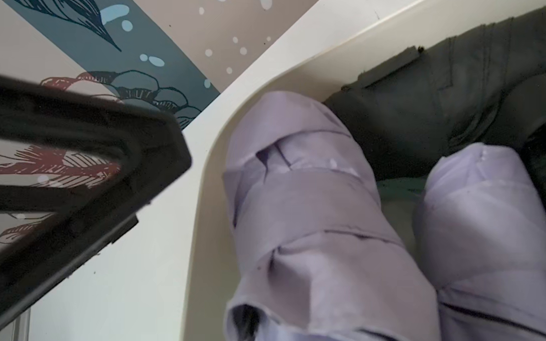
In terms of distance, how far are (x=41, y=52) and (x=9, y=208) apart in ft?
0.93

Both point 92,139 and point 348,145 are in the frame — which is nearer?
point 92,139

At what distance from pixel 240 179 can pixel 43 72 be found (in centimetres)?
35.4

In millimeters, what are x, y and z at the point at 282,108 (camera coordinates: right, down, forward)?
(5, -22, 134)

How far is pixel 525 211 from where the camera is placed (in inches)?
3.92

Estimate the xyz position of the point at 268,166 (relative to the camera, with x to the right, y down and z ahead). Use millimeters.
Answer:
(0, -1, 124)

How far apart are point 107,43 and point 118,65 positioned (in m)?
0.02

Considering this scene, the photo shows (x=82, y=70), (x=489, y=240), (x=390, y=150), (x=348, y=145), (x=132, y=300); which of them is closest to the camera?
(x=489, y=240)

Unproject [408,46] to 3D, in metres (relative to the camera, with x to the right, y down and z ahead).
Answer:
(0.072, -0.061, 0.173)

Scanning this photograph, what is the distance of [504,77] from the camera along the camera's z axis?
13.9 centimetres

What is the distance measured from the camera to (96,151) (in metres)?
0.09

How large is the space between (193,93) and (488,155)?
396 mm

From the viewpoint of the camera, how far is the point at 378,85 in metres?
0.17

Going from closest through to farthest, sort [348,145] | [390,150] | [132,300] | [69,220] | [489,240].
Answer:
[69,220] < [489,240] < [348,145] < [390,150] < [132,300]

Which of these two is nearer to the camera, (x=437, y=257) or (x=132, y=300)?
(x=437, y=257)

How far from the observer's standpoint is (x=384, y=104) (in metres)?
0.16

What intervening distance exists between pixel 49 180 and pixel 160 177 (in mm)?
424

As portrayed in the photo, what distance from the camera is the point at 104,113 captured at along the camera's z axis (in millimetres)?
90

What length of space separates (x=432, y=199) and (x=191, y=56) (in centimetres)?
37.5

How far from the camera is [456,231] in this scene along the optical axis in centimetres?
10.8

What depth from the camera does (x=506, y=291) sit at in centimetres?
8.8

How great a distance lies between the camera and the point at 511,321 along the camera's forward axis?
0.274 ft

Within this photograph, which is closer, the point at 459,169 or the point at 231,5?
the point at 459,169
